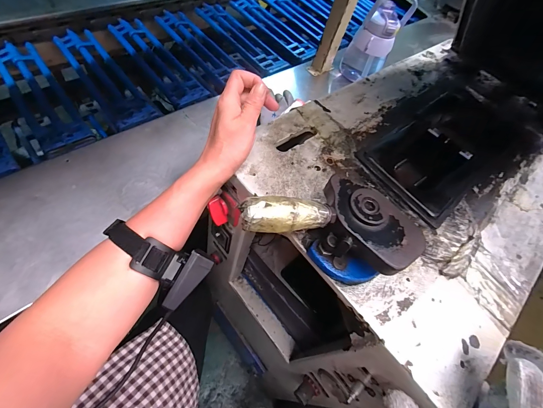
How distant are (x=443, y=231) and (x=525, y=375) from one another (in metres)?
0.182

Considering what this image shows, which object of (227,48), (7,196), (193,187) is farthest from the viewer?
(227,48)

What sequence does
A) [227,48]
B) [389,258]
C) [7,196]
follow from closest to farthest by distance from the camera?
[389,258] → [7,196] → [227,48]

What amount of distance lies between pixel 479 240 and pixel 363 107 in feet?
0.895

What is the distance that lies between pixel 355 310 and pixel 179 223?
0.212 meters

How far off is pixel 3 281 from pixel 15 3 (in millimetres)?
744

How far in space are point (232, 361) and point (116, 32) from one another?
3.591ft

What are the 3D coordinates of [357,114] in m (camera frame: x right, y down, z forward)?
(0.147, -0.154, 0.492)

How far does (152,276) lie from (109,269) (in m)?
0.041

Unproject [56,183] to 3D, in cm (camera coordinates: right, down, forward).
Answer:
(-36.6, -3.5, 47.7)

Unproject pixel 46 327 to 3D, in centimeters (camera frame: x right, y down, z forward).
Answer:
(-20.1, 11.0, 25.5)

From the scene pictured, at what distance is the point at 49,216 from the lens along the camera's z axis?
0.448m

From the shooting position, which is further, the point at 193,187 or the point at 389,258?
the point at 193,187

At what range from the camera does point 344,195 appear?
0.302 metres

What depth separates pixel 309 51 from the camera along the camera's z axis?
0.895 m

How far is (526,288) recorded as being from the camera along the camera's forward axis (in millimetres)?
377

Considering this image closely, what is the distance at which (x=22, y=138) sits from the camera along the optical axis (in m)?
0.786

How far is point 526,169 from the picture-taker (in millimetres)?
512

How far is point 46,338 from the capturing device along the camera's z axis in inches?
9.84

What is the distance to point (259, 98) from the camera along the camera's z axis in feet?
1.113

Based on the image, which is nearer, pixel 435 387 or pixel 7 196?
pixel 435 387

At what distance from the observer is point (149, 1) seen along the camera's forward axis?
829mm

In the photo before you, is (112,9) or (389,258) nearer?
(389,258)
